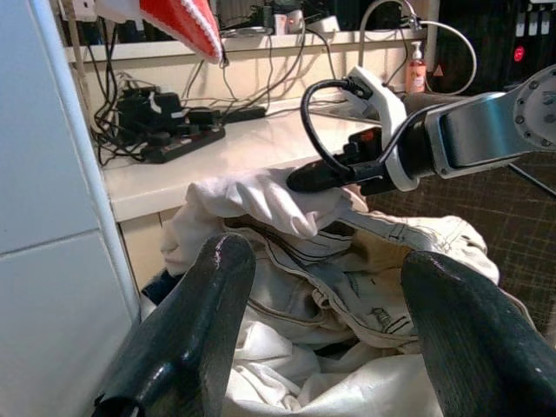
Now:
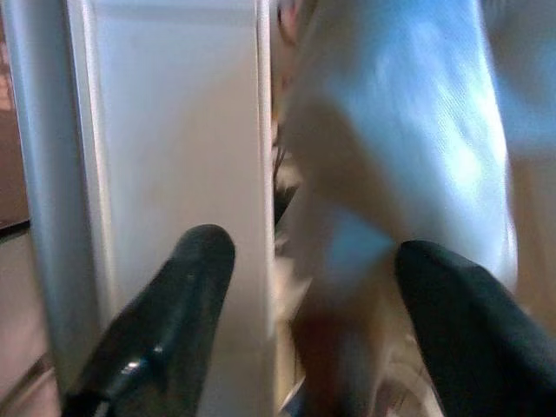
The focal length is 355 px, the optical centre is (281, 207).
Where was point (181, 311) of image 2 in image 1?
on the gripper
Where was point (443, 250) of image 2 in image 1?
on the gripper
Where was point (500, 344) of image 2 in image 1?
on the gripper
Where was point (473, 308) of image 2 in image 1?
on the gripper
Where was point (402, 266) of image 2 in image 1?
on the gripper
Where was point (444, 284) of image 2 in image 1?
on the gripper
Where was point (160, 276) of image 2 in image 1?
on the gripper
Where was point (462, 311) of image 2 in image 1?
on the gripper
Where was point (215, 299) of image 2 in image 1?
on the gripper
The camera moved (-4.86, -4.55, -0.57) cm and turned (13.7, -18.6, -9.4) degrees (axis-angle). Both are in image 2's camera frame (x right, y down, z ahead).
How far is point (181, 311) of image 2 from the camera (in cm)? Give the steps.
In image 1: it moves with the camera, so can't triangulate
Estimated depth ≈ 6.4 cm
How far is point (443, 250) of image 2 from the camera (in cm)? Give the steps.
In image 1: it moves with the camera, so can't triangulate
Estimated depth ≈ 8.5 cm
